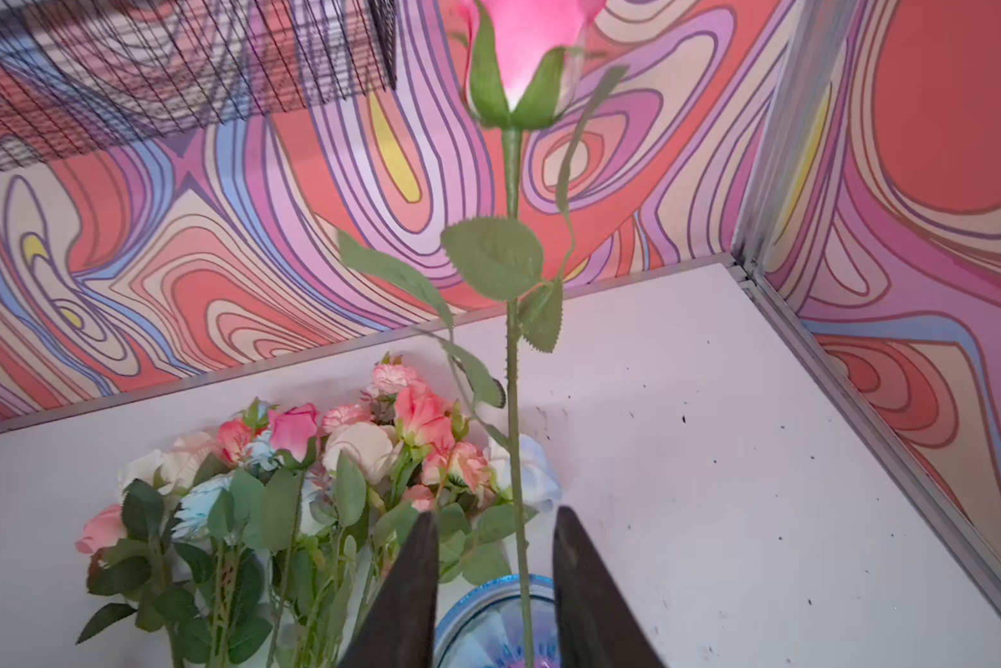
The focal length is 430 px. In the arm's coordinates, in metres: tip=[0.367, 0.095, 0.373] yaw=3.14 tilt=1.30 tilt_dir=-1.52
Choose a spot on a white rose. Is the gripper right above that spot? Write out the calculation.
White rose: at (361, 438)
Where the gripper would land: below the image
Error right in the image ≈ -0.170 m
Error up in the image ≈ 0.181 m
Image right, in the arm's axes = (cos(yaw), sin(yaw)) = (cos(3.14), sin(3.14)) = (-1.000, 0.002)
Image up, in the arm's axes = (-sin(yaw), cos(yaw)) = (-0.002, -1.000)
Move = error right · image right + error up · image up = -0.170 · (-1.000, 0.002) + 0.181 · (-0.002, -1.000) = (0.170, -0.181) m
New position = tip + move = (0.367, 0.095) + (0.170, -0.181) = (0.537, -0.086) m
Length of the move = √(0.170² + (-0.181)²) = 0.248 m
Lined up (within 0.02 m)? 0.248 ≥ 0.02, so no
